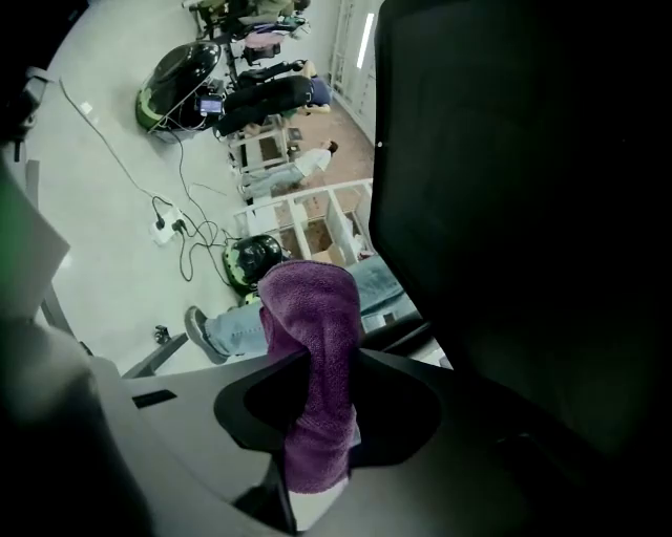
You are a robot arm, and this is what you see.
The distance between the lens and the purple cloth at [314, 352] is 0.093 meters.
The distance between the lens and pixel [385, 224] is 0.173 meters.
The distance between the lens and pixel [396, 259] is 0.171 meters.
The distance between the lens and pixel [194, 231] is 0.684 meters.
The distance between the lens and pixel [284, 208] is 2.203 meters.
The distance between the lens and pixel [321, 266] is 0.119 meters.
